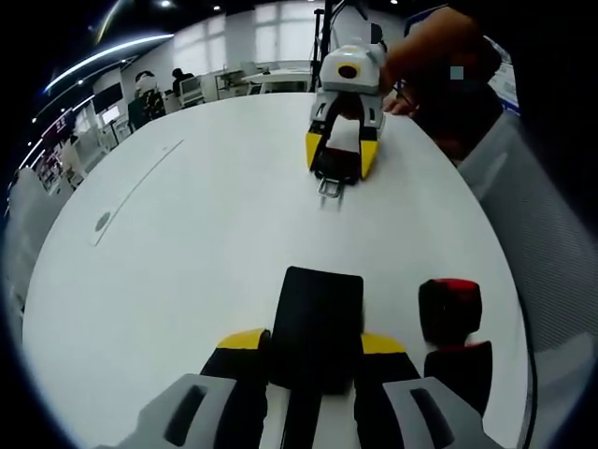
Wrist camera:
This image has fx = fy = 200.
The camera is separated from the point at 148,226 by 0.196 m.
The point at 321,140 has a depth from the camera of 0.233 m.
The point at 209,267 lies at roughly 0.167 m from the camera.
Relative to the camera, the point at 379,231 sits at a depth of 0.199 m.
Of the point at 280,132 and the point at 346,212, the more remote from the camera is the point at 280,132.
The point at 432,166 is at a depth of 0.298 m.
The actual distance between the point at 209,267 and the point at 379,231 is close to 0.172 m.
